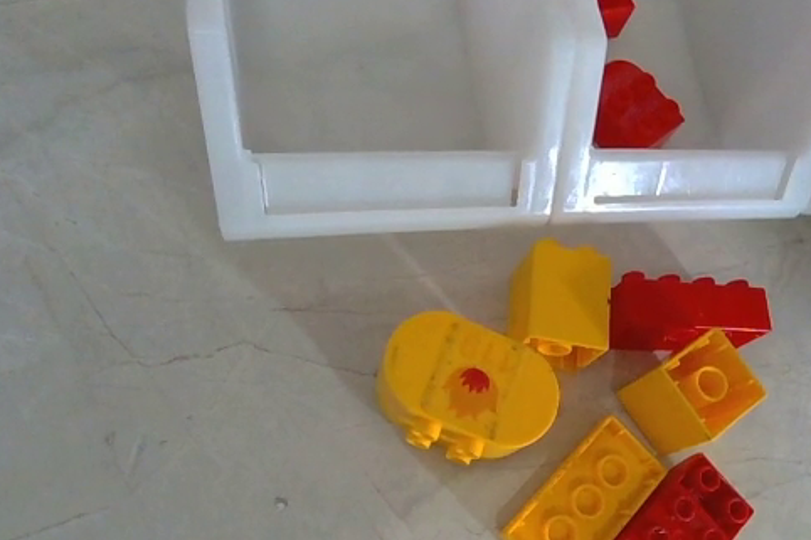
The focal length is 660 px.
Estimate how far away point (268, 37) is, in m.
0.279
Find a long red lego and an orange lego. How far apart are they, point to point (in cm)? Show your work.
Long red lego: pixel (662, 313), depth ≈ 25.6 cm
Orange lego: pixel (561, 532), depth ≈ 24.2 cm
Difference across the image ≈ 9.1 cm
Depth difference = 25.6 − 24.2 = 1.4 cm
Total distance = √(difference across the image² + depth difference²) = √(9.1² + 1.4²) = 9.2 cm
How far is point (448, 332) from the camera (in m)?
0.229
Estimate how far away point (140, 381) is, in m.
0.229
